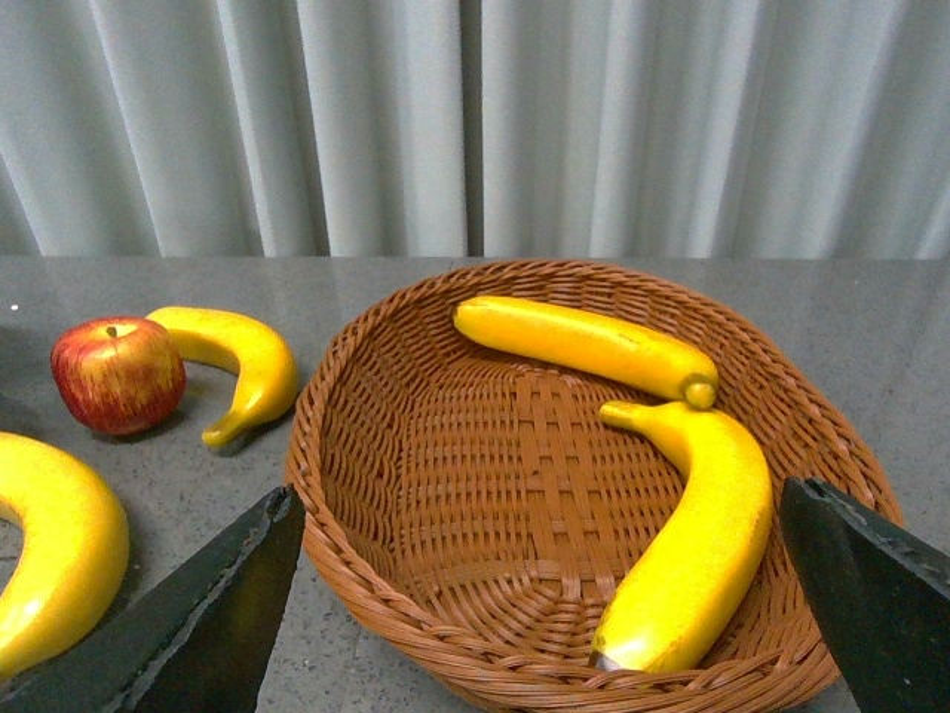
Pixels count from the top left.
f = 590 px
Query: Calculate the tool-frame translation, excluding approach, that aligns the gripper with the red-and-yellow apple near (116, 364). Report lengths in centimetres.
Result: left by 21.8; down by 10.2
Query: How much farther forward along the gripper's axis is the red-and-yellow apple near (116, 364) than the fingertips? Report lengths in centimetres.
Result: 21.9
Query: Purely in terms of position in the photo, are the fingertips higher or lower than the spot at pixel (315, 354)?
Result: lower
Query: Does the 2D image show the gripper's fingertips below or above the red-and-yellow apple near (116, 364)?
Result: below
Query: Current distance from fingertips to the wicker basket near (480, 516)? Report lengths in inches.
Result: 8.0
